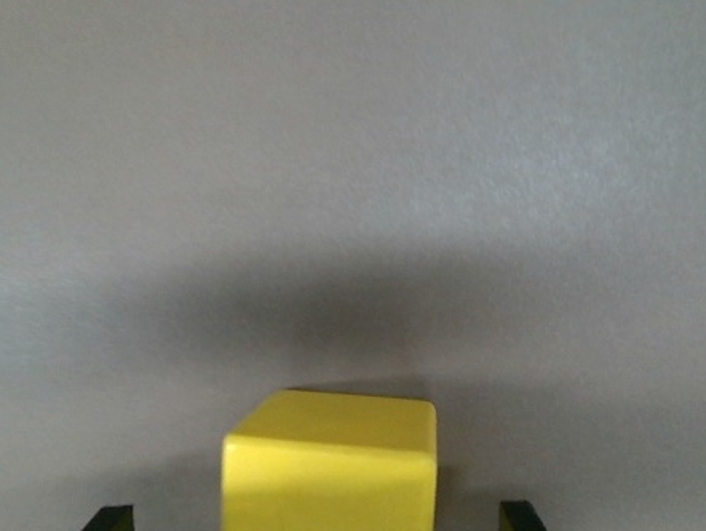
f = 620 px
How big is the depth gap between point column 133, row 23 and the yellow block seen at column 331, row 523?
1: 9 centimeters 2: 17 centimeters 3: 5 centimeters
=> 3
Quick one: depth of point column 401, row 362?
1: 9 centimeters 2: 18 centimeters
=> 2
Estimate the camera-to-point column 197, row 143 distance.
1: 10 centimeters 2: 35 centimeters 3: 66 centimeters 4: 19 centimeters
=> 4
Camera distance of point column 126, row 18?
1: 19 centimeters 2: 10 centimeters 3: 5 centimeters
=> 1
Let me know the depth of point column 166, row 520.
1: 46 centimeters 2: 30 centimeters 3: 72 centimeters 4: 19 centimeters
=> 4
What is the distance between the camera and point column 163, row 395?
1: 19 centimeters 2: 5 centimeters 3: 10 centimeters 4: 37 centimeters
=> 1
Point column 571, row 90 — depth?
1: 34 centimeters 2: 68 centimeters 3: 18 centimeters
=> 3
